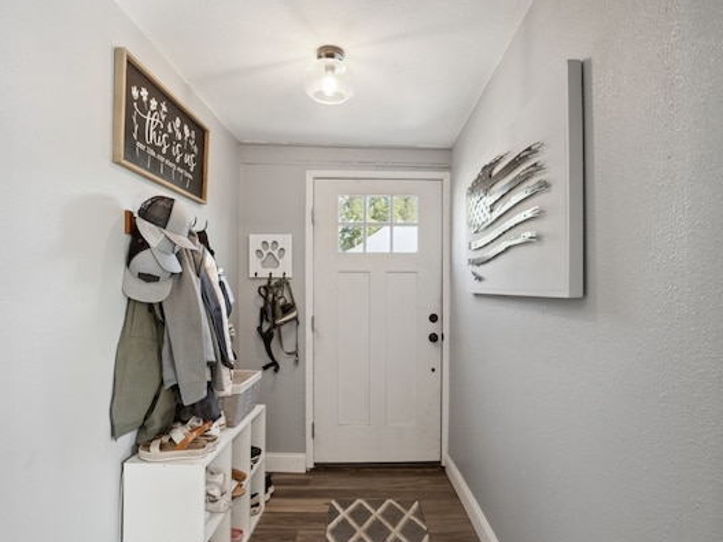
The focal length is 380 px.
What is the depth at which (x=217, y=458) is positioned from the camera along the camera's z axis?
1672mm

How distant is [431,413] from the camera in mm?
2701

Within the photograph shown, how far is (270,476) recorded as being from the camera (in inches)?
102

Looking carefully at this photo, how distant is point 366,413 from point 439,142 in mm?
1966

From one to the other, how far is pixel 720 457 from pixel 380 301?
7.08 feet

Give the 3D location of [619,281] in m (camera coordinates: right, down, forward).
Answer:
(0.61, 0.03, 0.88)

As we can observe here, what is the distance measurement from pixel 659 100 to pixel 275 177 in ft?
7.67

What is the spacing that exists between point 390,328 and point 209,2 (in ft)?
6.69

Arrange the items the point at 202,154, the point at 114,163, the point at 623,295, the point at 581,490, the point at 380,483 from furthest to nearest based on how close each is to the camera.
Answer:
1. the point at 380,483
2. the point at 202,154
3. the point at 114,163
4. the point at 581,490
5. the point at 623,295

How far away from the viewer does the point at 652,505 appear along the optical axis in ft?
2.53

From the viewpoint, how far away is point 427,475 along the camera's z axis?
256cm

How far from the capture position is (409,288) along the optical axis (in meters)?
2.72

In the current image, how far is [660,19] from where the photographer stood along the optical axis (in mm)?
759

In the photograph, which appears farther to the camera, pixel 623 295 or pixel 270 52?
pixel 270 52

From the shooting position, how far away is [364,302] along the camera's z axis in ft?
8.93

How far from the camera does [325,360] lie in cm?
271

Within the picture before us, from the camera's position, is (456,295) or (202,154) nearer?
(202,154)

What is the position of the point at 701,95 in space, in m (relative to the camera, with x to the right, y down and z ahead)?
(0.59, -0.31, 0.66)

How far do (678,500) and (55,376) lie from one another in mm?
1516

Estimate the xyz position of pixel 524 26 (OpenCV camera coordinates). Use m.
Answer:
(0.61, -0.90, 1.42)

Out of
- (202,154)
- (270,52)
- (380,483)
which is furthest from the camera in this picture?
(380,483)

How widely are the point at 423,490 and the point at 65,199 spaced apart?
236 centimetres

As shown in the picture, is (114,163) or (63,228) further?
(114,163)
